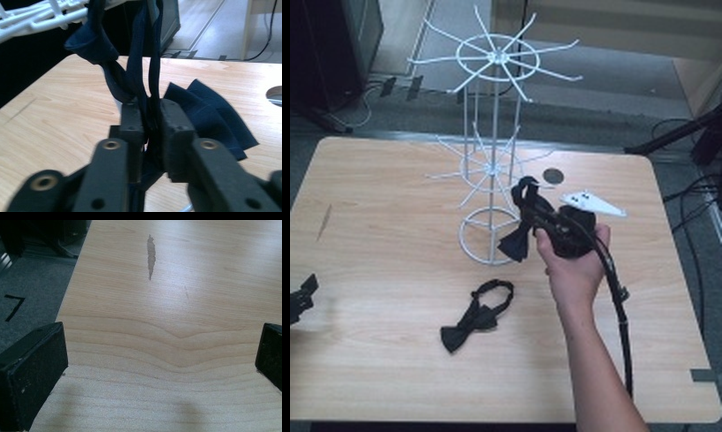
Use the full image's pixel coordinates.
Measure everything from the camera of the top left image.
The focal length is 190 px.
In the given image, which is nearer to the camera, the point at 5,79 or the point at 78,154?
the point at 78,154

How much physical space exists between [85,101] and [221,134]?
0.324m

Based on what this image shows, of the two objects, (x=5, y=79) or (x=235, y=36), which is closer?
(x=5, y=79)

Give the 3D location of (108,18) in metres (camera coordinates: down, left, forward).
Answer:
(-0.570, 0.210, 1.233)

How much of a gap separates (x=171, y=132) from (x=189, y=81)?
0.294m

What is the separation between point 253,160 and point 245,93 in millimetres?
119

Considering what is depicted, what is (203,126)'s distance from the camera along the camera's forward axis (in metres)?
0.107

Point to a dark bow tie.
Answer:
(212, 119)

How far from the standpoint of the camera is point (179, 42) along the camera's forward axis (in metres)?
1.870

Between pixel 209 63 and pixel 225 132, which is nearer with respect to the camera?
pixel 225 132

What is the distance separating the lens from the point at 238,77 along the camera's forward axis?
335 millimetres

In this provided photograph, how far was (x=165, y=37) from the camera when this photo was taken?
185.2 centimetres

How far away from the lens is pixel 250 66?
34.8 cm

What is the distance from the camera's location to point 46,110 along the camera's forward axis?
0.399 meters

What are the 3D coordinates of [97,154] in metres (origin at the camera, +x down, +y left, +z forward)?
(0.017, 0.015, 0.066)

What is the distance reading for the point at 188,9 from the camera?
8.123 feet

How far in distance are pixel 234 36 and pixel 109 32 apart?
110.7 centimetres

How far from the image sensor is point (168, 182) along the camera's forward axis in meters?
0.228
